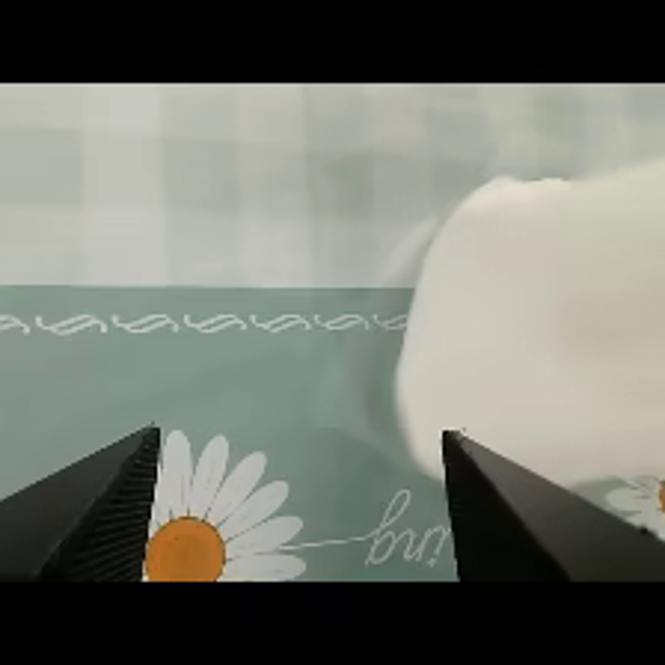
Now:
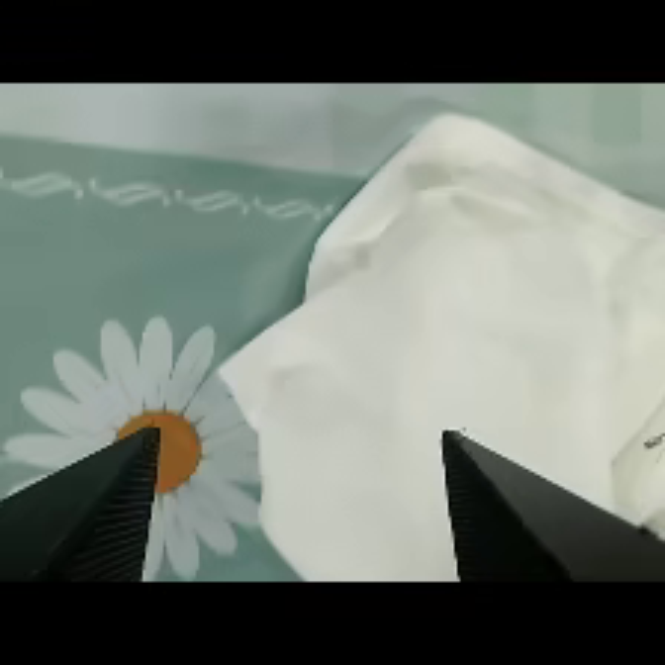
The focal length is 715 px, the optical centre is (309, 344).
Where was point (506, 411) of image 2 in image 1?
hidden
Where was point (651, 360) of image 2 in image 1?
[649, 427]
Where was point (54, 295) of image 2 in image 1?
[88, 422]
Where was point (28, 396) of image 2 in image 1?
hidden
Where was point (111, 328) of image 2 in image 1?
hidden
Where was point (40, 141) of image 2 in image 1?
[70, 300]
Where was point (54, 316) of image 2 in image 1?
[89, 439]
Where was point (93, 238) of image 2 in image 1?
[117, 372]
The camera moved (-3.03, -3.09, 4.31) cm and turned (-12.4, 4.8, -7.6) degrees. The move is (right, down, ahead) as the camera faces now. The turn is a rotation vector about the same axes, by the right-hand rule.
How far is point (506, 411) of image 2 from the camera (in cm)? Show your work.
In image 1: hidden, so can't triangulate
Estimated depth ≈ 37.4 cm
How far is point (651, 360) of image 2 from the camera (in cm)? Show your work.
In image 1: (649, 427)
Lens distortion: small
Without the rotation = (649, 427) rotated by (12.4, -4.8, 7.6) degrees = (573, 310)
Shift in x = 573 - 651 = -78 px
Pixels from centre = 573 - 309 = 264 px
Depth = (focal length * move right - pixels from centre * move ahead) / shift = (715 * (-3.03) - 264 * 4.31) / (-78) = (-2166.45 - 1137.84) / (-78) = -3304.29 / (-78) = 42.4 cm
